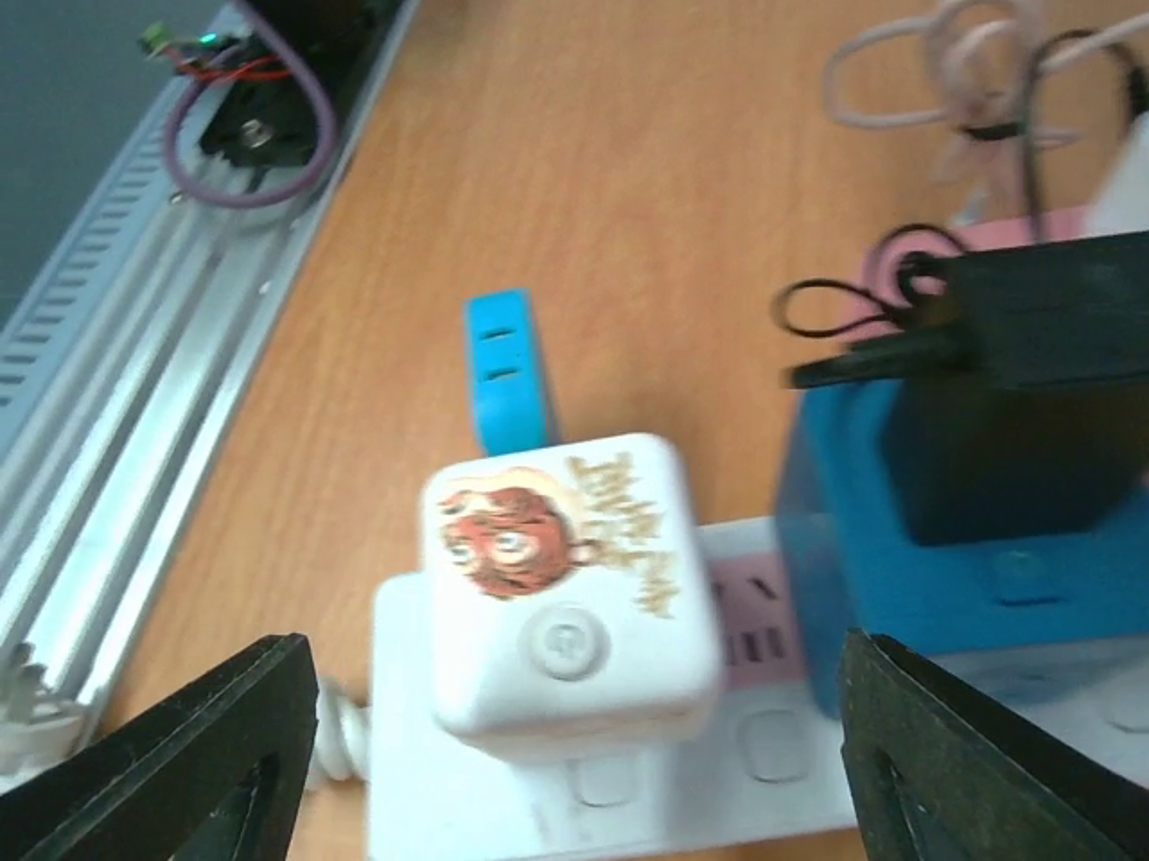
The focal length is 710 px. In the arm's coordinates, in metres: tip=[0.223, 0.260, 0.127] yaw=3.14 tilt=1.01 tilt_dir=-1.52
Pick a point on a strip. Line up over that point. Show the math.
Strip: at (539, 808)
Going straight down, the gripper lands at: (591, 718)
Offset right in the image: about -0.017 m
Offset up in the image: about -0.011 m
Image right, in the arm's axes = (cos(yaw), sin(yaw)) = (cos(3.14), sin(3.14)) = (-1.000, 0.002)
Image up, in the arm's axes = (-sin(yaw), cos(yaw)) = (-0.002, -1.000)
Move = offset right * image right + offset up * image up = -0.017 * (-1.000, 0.002) + (-0.011) * (-0.002, -1.000) = (0.017, 0.011) m
Goal = tip + move = (0.223, 0.260) + (0.017, 0.011) = (0.240, 0.271) m
Distance to move = sqrt(0.017^2 + 0.011^2) = 0.02025 m
Already lined up (within 0.02 m)? 0.02025 >= 0.02, so no
